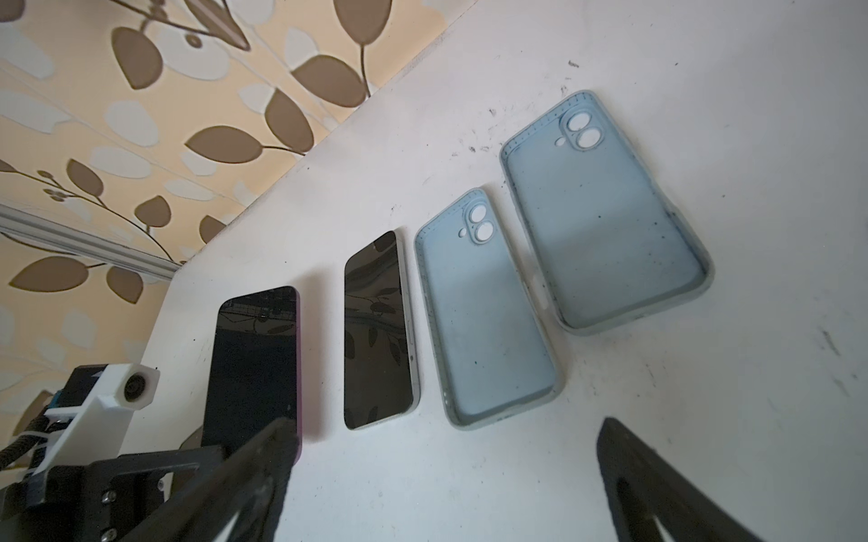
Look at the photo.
Could you estimate how far the phone case seen at column 498, row 373 is from the fingertips of the gripper in centimeters? A rough figure will do. Don't use digits.
Answer:
ten centimetres
